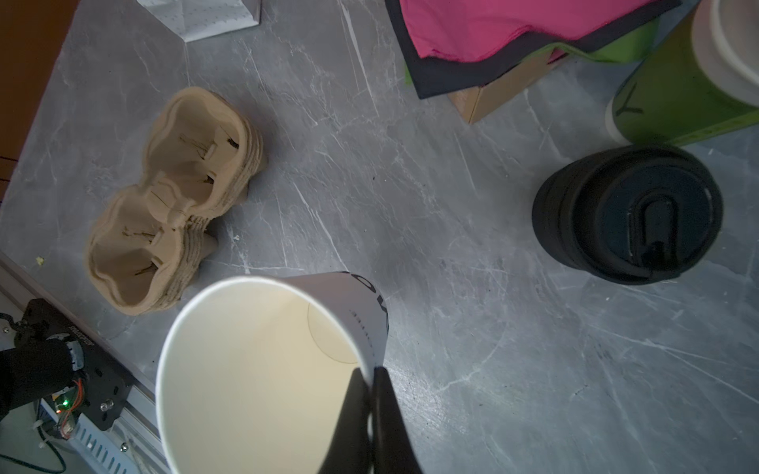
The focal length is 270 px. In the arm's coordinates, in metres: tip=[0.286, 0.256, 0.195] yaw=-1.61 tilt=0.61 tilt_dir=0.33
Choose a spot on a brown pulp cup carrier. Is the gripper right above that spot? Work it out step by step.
Brown pulp cup carrier: pixel (173, 200)
Spot straight below the gripper: (411, 301)
Error right in the picture ≈ -0.216 m
Error up in the picture ≈ 0.093 m
Picture right, in the arm's axes = (cos(yaw), sin(yaw)) = (cos(-1.61), sin(-1.61)) = (-0.039, -0.999)
Picture up, in the arm's axes = (-sin(yaw), cos(yaw)) = (0.999, -0.039)
Move = error right × picture right + error up × picture up = -0.216 × (-0.039, -0.999) + 0.093 × (0.999, -0.039) = (0.101, 0.212) m
Target = tip + move = (0.286, 0.256) + (0.101, 0.212) = (0.387, 0.468) m
Length of the move = √(0.101² + 0.212²) = 0.235 m
Lined up (within 0.02 m)? 0.235 ≥ 0.02, so no
